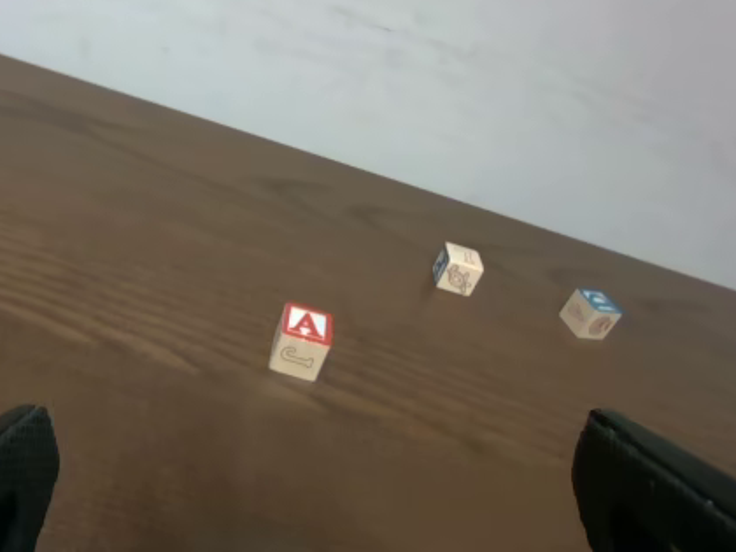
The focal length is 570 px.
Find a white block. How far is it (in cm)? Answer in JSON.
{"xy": [589, 314], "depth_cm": 46.5}
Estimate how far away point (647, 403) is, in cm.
42.5
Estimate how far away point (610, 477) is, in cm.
8.4
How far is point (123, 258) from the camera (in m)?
0.38
